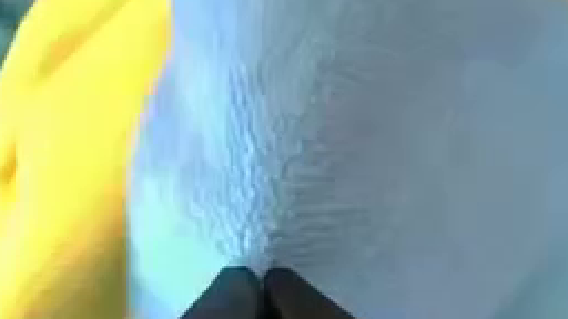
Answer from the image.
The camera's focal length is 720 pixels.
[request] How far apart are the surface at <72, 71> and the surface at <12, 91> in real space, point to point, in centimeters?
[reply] It comes to 3 cm.
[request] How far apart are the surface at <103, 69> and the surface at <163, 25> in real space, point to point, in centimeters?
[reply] It comes to 2 cm.
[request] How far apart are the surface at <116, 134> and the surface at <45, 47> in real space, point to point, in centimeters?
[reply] It comes to 4 cm.
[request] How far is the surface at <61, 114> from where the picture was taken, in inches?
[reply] About 7 in.
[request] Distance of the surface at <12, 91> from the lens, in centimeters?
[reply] About 20 cm from the camera.
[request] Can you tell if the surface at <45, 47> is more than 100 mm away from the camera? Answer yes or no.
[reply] Yes
